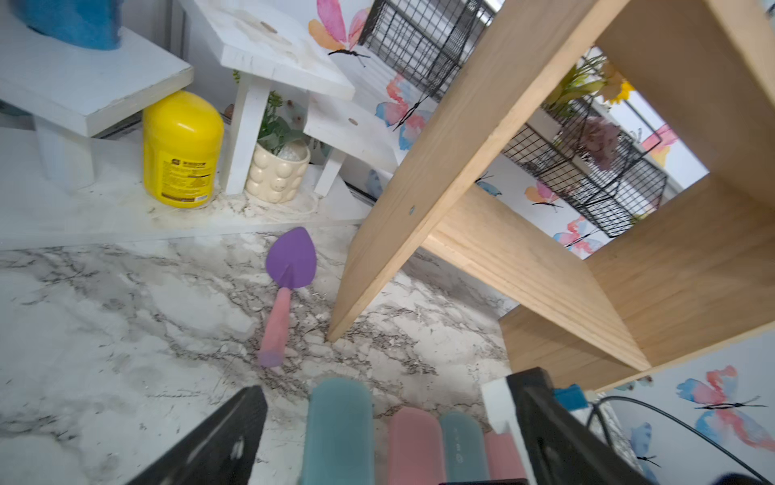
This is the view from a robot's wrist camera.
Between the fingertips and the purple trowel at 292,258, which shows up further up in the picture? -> The purple trowel at 292,258.
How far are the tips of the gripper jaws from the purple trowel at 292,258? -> Around 34.5 cm.
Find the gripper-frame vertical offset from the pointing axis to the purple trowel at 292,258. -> 10.9 cm down.
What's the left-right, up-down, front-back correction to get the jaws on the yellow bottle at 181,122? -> 21.9 cm left / 6.9 cm up / 24.7 cm forward.
